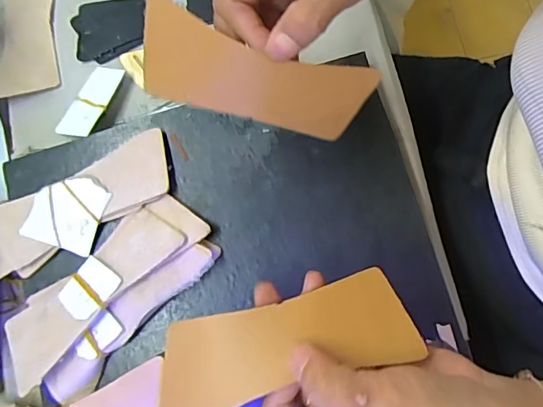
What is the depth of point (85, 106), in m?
0.405
